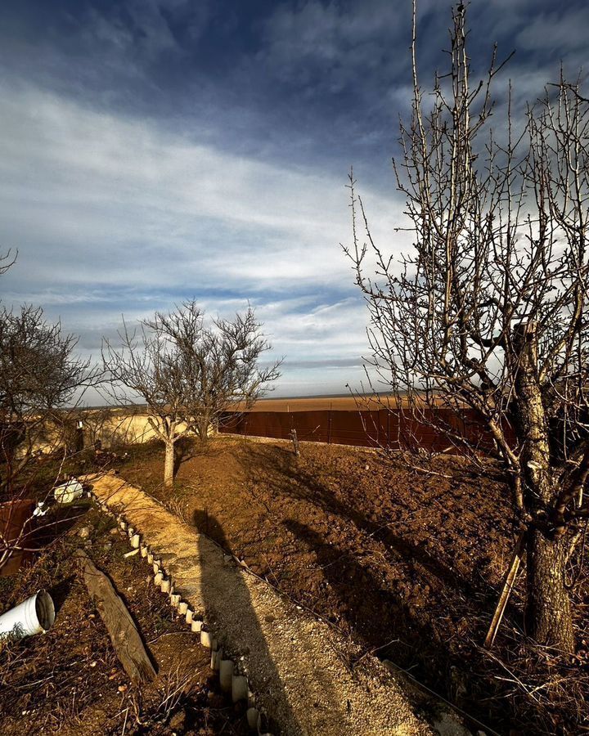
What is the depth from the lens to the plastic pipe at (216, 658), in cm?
371.7
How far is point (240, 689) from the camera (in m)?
3.334
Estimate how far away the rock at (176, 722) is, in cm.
314.6
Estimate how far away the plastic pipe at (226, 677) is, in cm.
352.0
